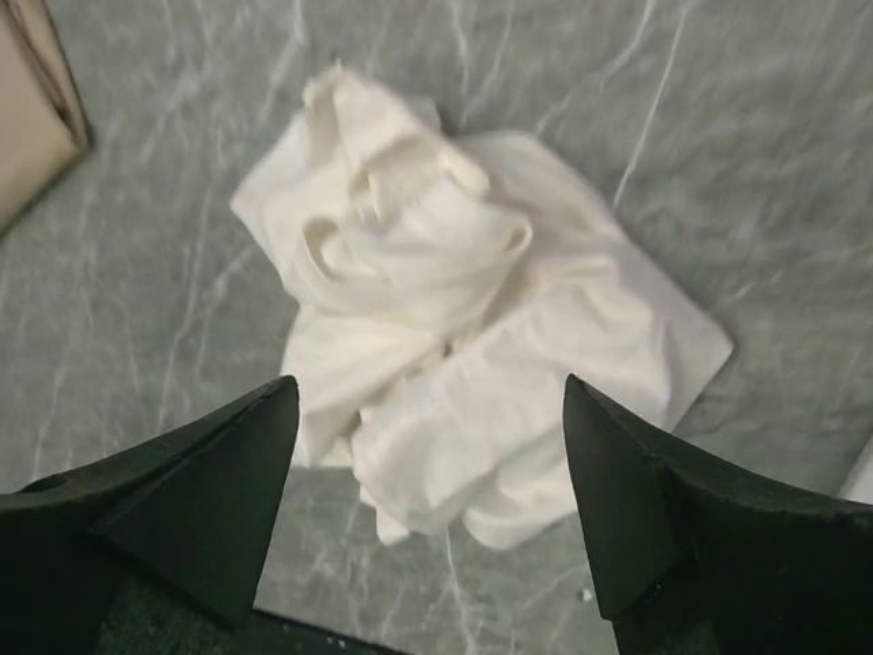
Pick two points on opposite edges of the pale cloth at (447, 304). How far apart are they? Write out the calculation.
True size: about 23.3 cm
Endpoints: (306, 466), (568, 167)
Size in pixels = sqrt((568 - 306)^2 + (466 - 167)^2) = 398 px
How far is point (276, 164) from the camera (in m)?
0.381
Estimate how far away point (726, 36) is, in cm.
27.9
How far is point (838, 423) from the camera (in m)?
0.273
